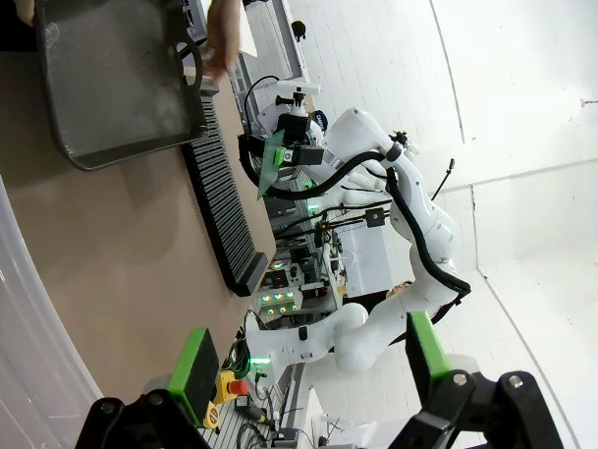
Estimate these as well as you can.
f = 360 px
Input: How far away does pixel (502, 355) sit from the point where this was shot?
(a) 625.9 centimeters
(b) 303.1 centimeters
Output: b
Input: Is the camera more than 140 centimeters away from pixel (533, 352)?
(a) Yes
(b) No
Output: a
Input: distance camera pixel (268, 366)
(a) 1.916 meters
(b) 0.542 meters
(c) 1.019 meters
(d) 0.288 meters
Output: c
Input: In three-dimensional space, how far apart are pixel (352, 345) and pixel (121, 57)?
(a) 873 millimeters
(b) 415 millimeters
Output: a
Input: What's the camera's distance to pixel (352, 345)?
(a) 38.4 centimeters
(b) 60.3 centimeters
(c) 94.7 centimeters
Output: c
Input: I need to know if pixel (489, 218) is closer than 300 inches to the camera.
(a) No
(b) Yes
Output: b
